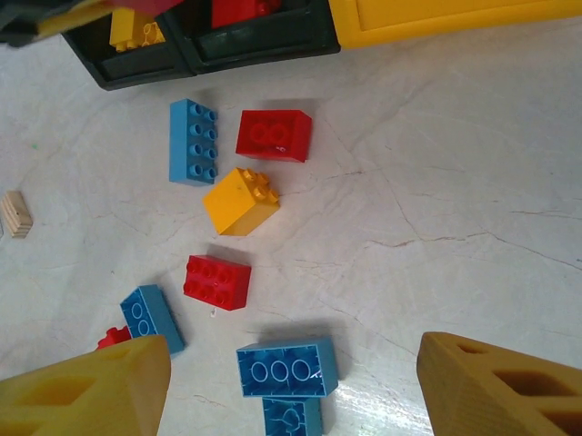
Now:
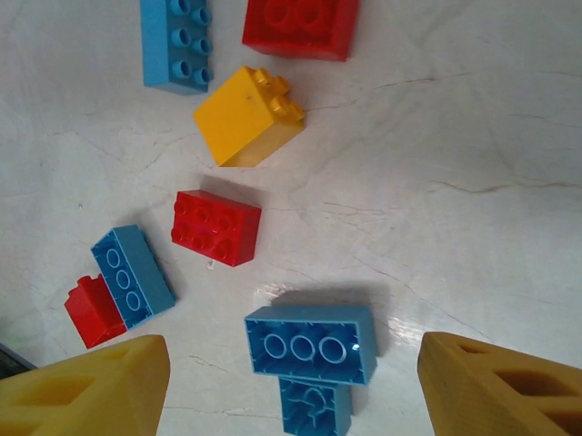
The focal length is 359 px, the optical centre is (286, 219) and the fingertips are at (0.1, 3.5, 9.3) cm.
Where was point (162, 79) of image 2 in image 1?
[182, 176]
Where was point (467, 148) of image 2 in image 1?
[386, 216]
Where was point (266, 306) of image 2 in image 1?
[255, 343]
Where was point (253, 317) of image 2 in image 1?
[243, 349]
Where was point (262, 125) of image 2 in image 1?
[248, 205]
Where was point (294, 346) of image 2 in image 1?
[273, 370]
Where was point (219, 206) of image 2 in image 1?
[220, 265]
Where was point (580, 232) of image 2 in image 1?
[462, 269]
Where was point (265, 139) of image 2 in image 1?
[252, 215]
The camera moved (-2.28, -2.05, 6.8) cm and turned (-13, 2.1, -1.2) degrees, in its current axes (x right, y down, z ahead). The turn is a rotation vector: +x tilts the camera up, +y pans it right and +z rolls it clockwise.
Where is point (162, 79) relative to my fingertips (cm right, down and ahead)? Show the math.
Match in image 1: (182, 176)
Lens distortion: small
With the camera's turn undone = (182, 176) rotated by (13, -2.1, 1.2) degrees = (163, 86)
Shift in y = 86 − 79 = 7 px, too small to triangulate
Depth ≈ 18.7 cm
Right of the camera = (x − centre x) × depth / focal length = (162 − 286) × 18.7 / 359 = -6.5 cm
Down from the camera = (y − centre y) × depth / focal length = (79 − 219) × 18.7 / 359 = -7.3 cm
From the fingertips = (right, down, depth) − fingertips = (-6.5, -7.3, 18.7) − (0.1, 3.5, 9.3) = (-6.6, -10.8, 9.4) cm
If I closed now, would that point be between the fingertips? no
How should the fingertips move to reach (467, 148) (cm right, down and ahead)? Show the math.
Match in image 1: (386, 216)
Lens distortion: small
With the camera's turn undone = (386, 216) rotated by (13, -2.1, 1.2) degrees = (375, 135)
Shift in x = 375 − 467 = -92 px
Pixels from centre = 375 − 286 = 89 px
Depth = (focal length × move right − pixels from centre × move ahead) / shift = (359 × (-2.28) − 89 × 6.8) / (-92) = (-818.52 − 605.2) / (-92) = -1423.72 / (-92) = 15.5 cm
Right of the camera = (x − centre x) × depth / focal length = (467 − 286) × 15.5 / 359 = 7.8 cm
Down from the camera = (y − centre y) × depth / focal length = (148 − 219) × 15.5 / 359 = -3.1 cm
From the fingertips = (right, down, depth) − fingertips = (7.8, -3.1, 15.5) − (0.1, 3.5, 9.3) = (7.7, -6.6, 6.2) cm
If I closed now, would that point be between the fingertips? no
